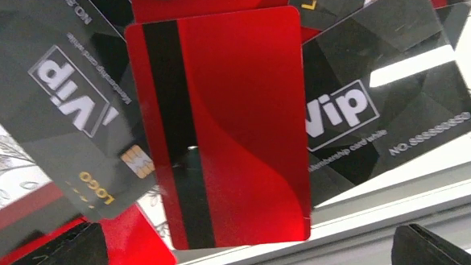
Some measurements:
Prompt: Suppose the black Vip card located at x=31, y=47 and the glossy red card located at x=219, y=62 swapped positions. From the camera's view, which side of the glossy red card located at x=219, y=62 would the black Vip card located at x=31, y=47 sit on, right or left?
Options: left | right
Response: right

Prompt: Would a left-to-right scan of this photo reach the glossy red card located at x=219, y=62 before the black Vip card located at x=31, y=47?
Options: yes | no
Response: no

